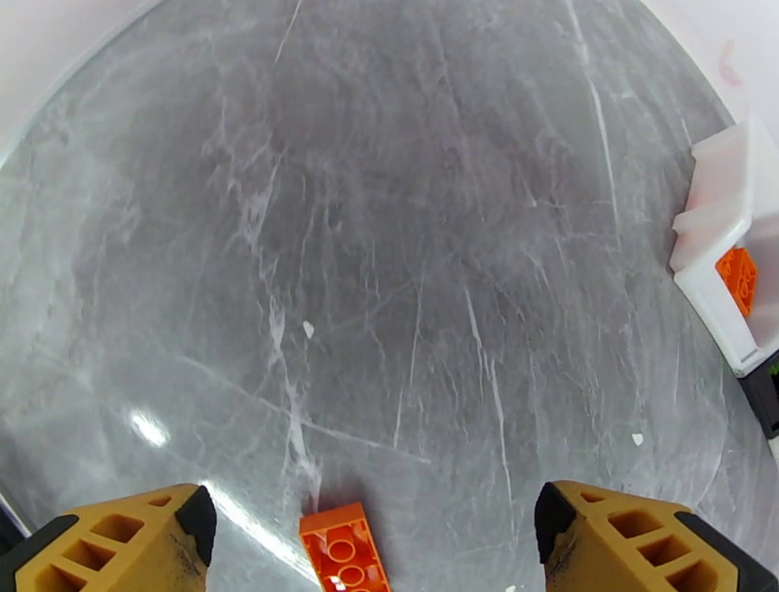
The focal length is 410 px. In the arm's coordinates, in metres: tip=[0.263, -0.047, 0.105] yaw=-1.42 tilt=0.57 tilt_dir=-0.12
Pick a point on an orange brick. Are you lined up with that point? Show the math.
Orange brick: at (343, 550)
Where the gripper would land: (345, 424)
Gap right in the image ≈ -0.004 m
Gap up in the image ≈ -0.059 m
Image right, in the arm's axes = (cos(yaw), sin(yaw)) = (cos(-1.42), sin(-1.42)) = (0.150, -0.989)
Image up, in the arm's axes = (-sin(yaw), cos(yaw)) = (0.989, 0.150)
Move = gap right · image right + gap up · image up = -0.004 · (0.150, -0.989) + (-0.059) · (0.989, 0.150) = (-0.059, -0.005) m
Goal = tip + move = (0.263, -0.047) + (-0.059, -0.005) = (0.204, -0.052) m
Length of the move = √((-0.059)² + (-0.005)²) = 0.059 m
Lined up (within 0.02 m)? 0.059 ≥ 0.02, so no
